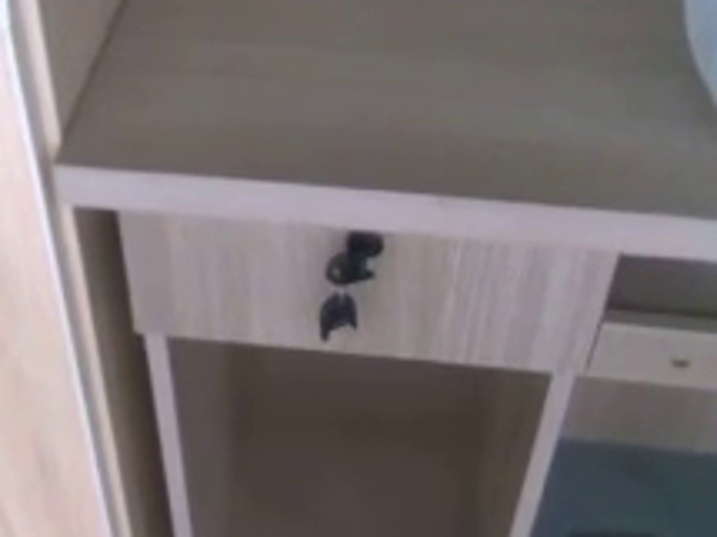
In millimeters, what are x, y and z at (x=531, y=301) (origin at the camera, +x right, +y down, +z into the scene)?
(94, 20, 621)

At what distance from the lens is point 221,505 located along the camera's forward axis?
37.34 inches

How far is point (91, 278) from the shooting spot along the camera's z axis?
0.630 metres

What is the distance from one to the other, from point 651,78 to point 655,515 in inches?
25.24

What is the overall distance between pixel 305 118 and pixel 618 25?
20.7cm

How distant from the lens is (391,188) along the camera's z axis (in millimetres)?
567

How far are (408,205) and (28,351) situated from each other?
25.3 centimetres

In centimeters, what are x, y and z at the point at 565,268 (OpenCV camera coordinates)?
(10.8, 0.2, 60.4)

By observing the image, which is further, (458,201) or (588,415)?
(588,415)

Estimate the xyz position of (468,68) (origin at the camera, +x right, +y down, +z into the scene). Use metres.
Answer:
(0.060, -0.111, 0.645)

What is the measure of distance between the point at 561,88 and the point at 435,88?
0.071 metres

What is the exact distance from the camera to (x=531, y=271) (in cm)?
60.7

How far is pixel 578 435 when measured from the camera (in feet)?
3.983

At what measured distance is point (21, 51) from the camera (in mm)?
526

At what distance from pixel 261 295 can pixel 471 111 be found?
0.504 feet

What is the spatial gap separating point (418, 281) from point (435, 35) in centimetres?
15.2

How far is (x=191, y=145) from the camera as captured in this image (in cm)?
58.3

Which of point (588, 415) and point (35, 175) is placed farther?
point (588, 415)

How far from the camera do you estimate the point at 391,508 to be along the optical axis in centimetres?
102.3

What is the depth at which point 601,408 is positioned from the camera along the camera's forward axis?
3.879 feet
